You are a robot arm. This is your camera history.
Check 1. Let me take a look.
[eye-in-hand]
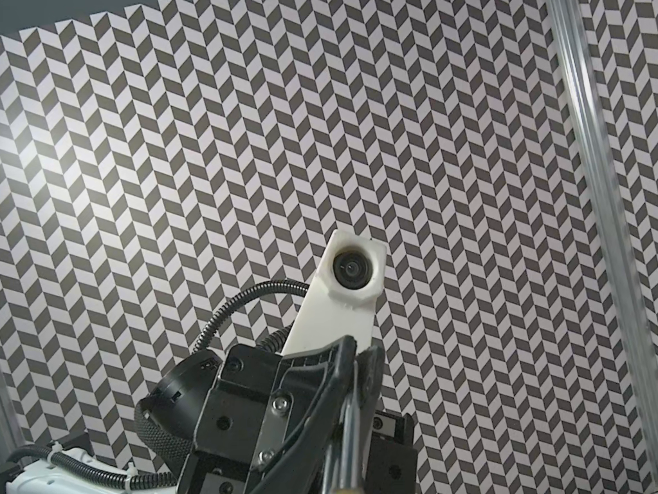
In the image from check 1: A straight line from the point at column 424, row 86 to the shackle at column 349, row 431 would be 68.9 cm long.
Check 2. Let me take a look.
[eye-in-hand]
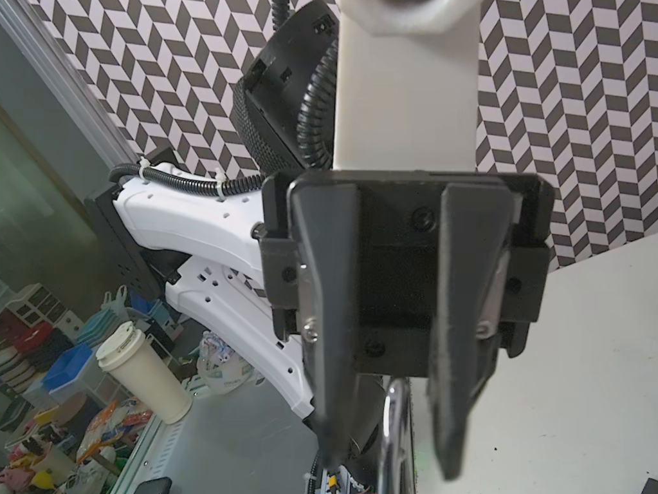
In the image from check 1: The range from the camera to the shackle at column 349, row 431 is 11.8 cm.
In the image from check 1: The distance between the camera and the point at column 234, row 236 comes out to 67.0 cm.
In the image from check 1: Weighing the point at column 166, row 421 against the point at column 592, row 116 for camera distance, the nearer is the point at column 166, row 421.
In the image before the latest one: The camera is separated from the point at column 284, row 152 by 69.1 cm.
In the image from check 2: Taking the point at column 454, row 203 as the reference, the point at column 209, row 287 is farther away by 32.7 cm.
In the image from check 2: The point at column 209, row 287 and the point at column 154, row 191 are 11.0 cm apart.
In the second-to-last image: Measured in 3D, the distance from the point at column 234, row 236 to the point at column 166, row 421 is 43.0 cm.
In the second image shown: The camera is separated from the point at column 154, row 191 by 38.5 cm.
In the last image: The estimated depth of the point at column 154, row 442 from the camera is 78.6 cm.
